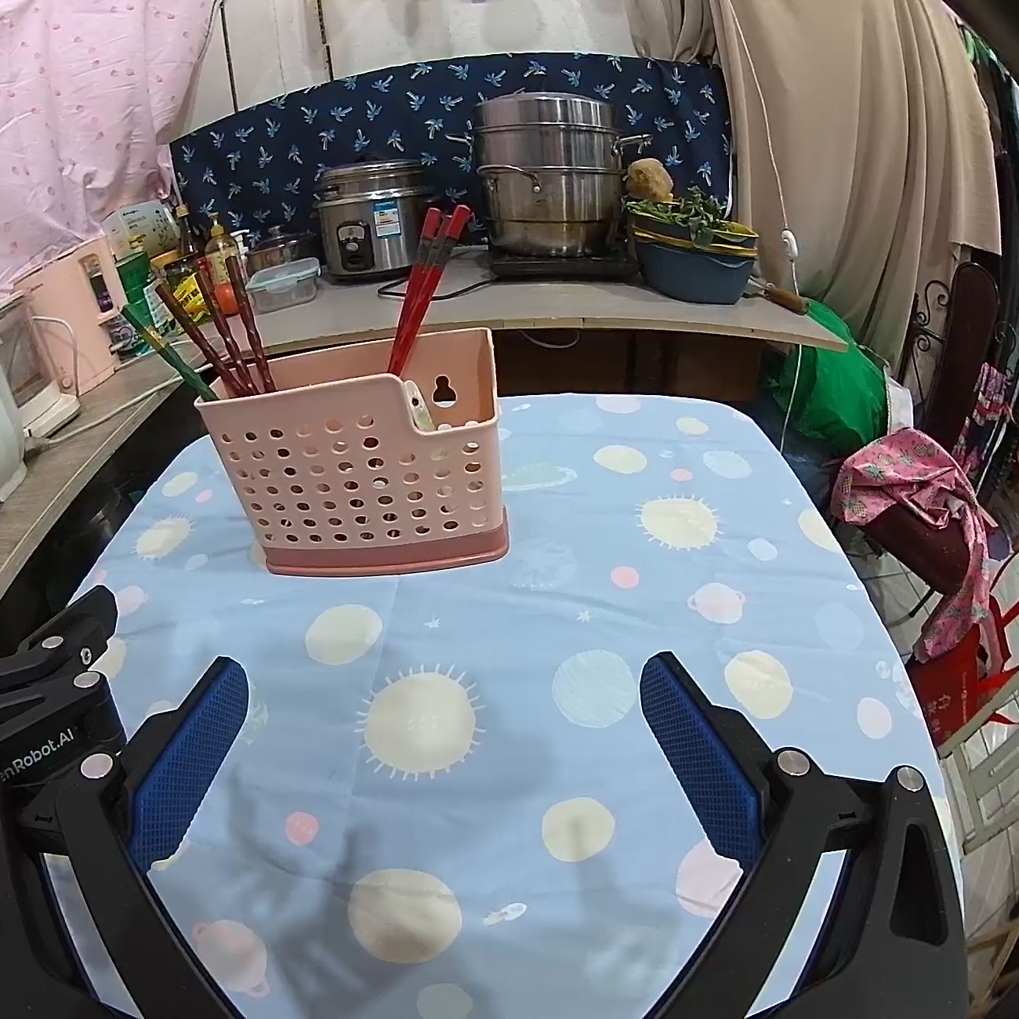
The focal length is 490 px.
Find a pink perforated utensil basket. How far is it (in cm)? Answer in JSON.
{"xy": [343, 490], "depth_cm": 30.3}
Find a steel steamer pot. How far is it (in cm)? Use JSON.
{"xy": [548, 150], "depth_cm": 63.2}
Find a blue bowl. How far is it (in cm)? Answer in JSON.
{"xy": [687, 273], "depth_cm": 65.7}
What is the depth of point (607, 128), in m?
0.605
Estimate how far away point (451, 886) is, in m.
0.183
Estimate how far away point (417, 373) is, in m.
0.313
